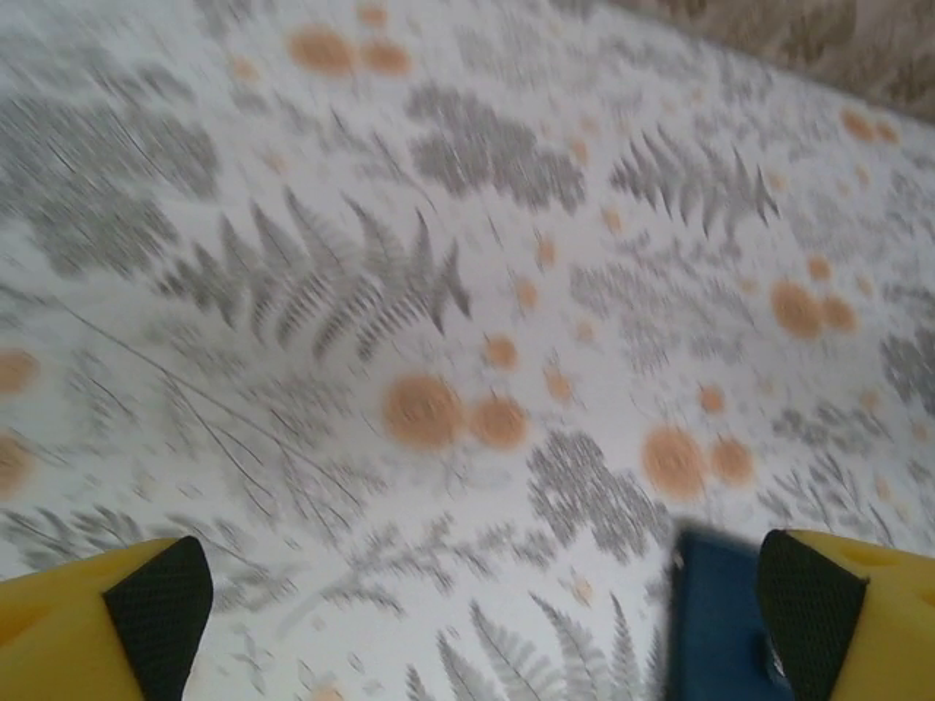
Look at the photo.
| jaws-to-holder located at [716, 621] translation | 4.7 inches to the right, then 6.7 inches down, then 4.9 inches forward. |
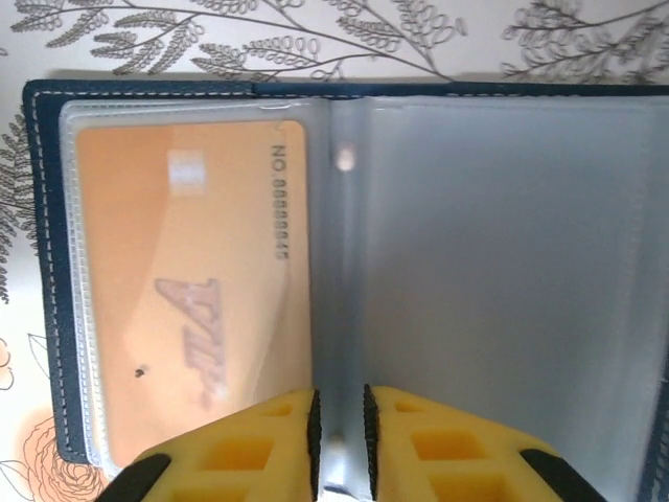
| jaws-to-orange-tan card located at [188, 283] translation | 1.4 inches to the left, then 0.9 inches up, then 0.6 inches forward. |
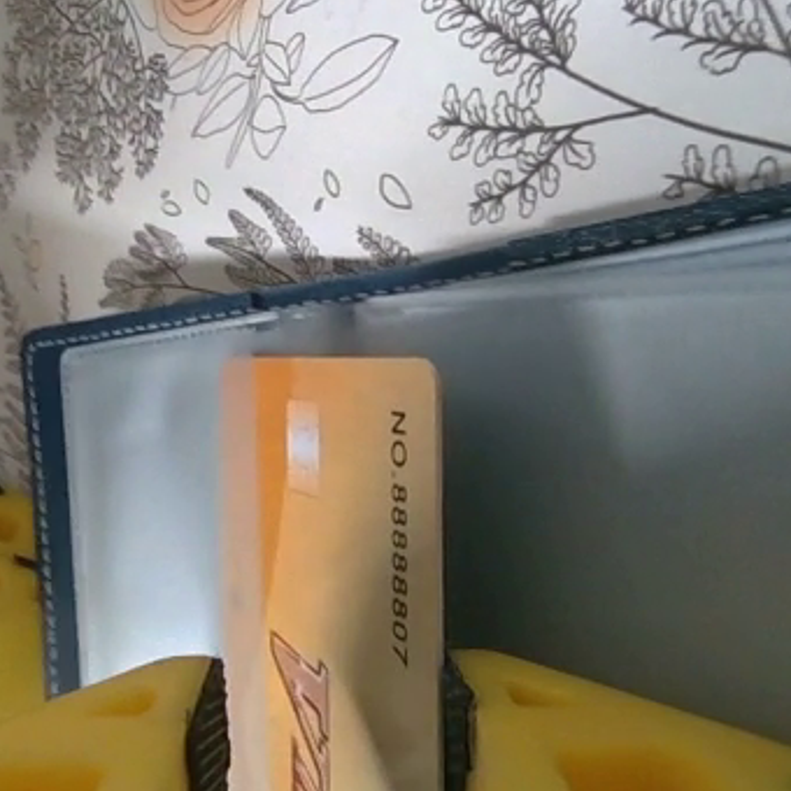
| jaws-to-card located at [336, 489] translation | 0.0 inches to the right, then 0.6 inches up, then 0.6 inches forward. |
